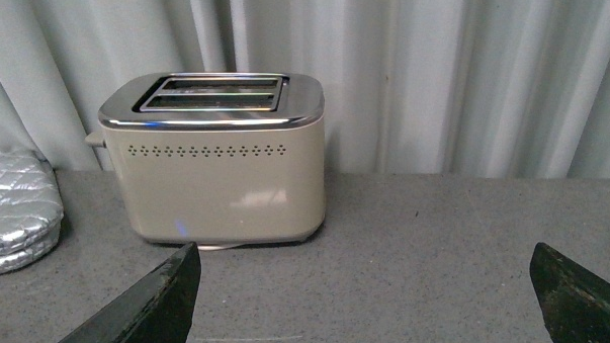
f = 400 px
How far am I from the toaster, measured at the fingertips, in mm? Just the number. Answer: 354
